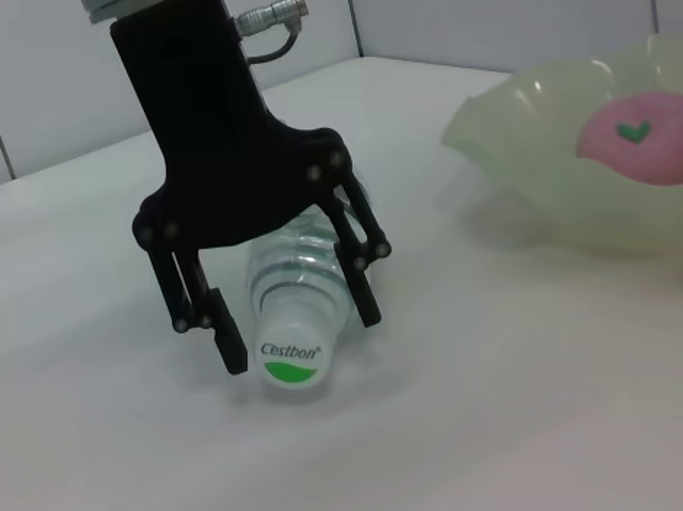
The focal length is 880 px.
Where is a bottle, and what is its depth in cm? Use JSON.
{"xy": [297, 299], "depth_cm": 37.3}
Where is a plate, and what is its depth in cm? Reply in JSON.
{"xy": [523, 146], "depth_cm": 51.9}
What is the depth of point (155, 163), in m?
0.789
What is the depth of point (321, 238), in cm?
41.1
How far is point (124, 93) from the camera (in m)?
0.904
